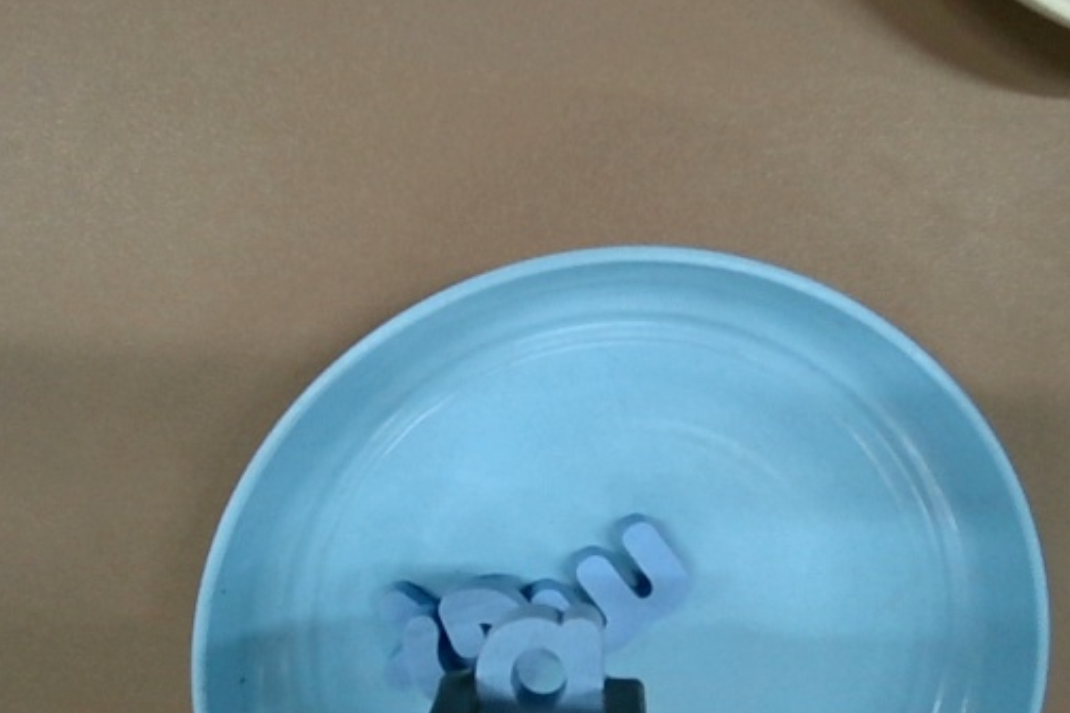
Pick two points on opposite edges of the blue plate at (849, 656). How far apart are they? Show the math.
Real span: about 18.4 cm
Opposite edges: (232, 501), (1042, 587)
Span in pixels = sqrt((1042 - 232)^2 + (587 - 501)^2) = 815 px
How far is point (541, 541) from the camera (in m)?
0.203
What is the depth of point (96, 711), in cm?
20.5
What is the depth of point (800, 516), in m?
0.207
